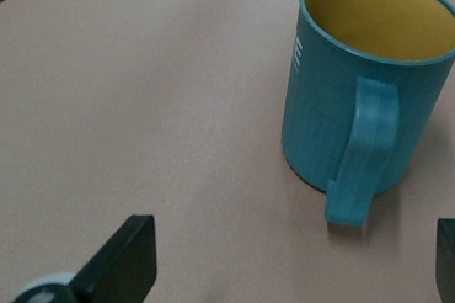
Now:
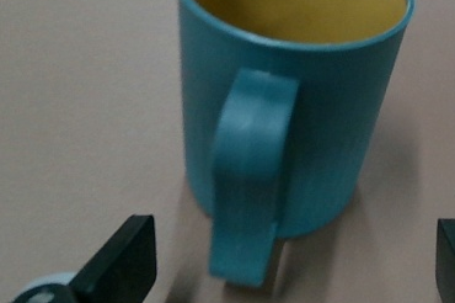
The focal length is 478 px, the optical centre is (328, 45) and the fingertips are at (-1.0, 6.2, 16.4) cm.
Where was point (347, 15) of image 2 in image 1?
[418, 35]
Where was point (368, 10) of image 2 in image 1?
[433, 33]
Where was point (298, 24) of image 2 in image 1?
[382, 40]
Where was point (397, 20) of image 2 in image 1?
out of view
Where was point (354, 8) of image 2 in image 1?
[423, 30]
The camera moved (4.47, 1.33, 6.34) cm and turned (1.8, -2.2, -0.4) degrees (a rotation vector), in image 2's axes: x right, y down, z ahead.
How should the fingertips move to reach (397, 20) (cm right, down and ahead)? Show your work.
Same point in image 1: out of view, so can't triangulate
Estimated depth ≈ 16.7 cm
Right of the camera = (x - centre x) × depth / focal length = (397 - 328) × 16.7 / 478 = 2.4 cm
Down from the camera = (y - centre y) × depth / focal length = (20 - 45) × 16.7 / 478 = -0.9 cm
Offset = (right, down, depth) - fingertips = (2.4, -0.9, 16.7) - (-1.0, 6.2, 16.4) = (3.4, -7.1, 0.3) cm
If I closed now, would that point be between the fingertips? no
